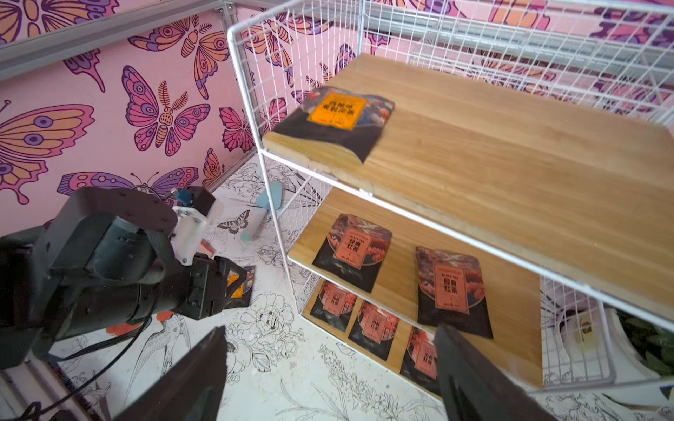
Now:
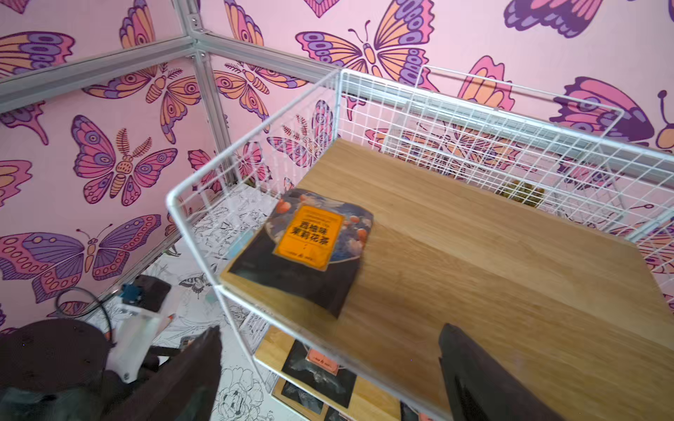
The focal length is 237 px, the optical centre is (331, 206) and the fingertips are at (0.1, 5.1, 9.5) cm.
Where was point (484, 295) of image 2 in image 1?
[497, 154]
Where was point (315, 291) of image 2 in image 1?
[343, 139]
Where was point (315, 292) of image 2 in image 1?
[344, 140]
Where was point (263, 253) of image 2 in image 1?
[299, 119]
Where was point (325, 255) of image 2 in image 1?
[351, 121]
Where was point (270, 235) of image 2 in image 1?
[304, 110]
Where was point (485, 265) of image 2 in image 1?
[500, 136]
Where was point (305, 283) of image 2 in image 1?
[335, 136]
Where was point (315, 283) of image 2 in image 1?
[344, 136]
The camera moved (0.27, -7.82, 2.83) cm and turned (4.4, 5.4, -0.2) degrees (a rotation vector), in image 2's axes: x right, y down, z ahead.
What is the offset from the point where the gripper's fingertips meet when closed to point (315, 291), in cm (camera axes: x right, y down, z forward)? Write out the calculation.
Match in image 1: (343, 139)
Lens distortion: small, but non-square pixels can throw off triangulation
Estimated depth: about 14.5 cm
Right of the camera: about -1.0 cm
Down from the camera: about 4.8 cm
From the fingertips = (right, down, depth) - fingertips = (-1.0, 4.8, 14.5) - (0.1, 5.1, 9.5) = (-1.1, -0.3, 5.0) cm
Between the fingers? no
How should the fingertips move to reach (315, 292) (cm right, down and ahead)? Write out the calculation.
Match in image 1: (344, 140)
Lens distortion: small, but non-square pixels can throw off triangulation
Estimated depth: about 14.5 cm
Right of the camera: about -1.0 cm
Down from the camera: about 4.9 cm
From the fingertips = (right, down, depth) - fingertips = (-1.0, 4.9, 14.5) - (0.1, 5.1, 9.5) = (-1.1, -0.2, 5.0) cm
Between the fingers? no
